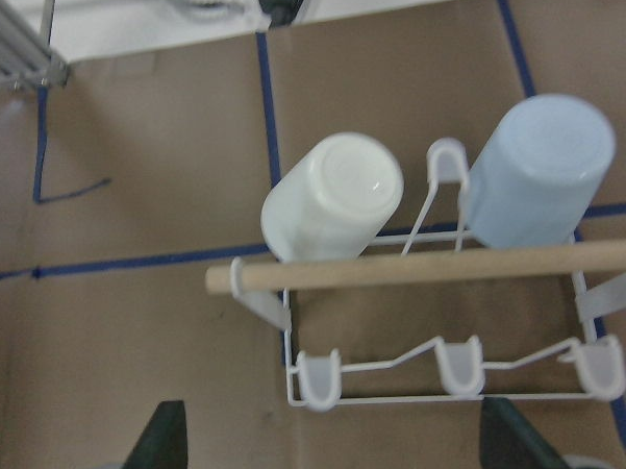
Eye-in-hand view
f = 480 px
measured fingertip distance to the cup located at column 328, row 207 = 12.6 centimetres.
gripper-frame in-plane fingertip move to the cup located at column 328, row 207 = 0.6 centimetres right, 6.1 centimetres up.
